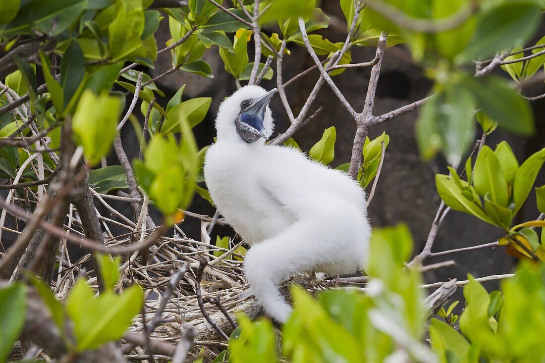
Operator: Would the green leaf at (446, 123) make it through a 0.1 m-wide passage? (Y/N)
Robot: Y
Operator: How much distance lies between the green leaf at (446, 123) and the bird at (282, 202), point to point? Answer in a sentence.
Robot: The Euclidean distance from the green leaf at (446, 123) to the bird at (282, 202) measures 0.77 m.
Operator: Compare the depth of the twig at (366, 110) and the green leaf at (446, 123). Which is farther? Answer in a sentence.
Robot: Of the twig at (366, 110) and the green leaf at (446, 123), the more remote from the camera is the twig.
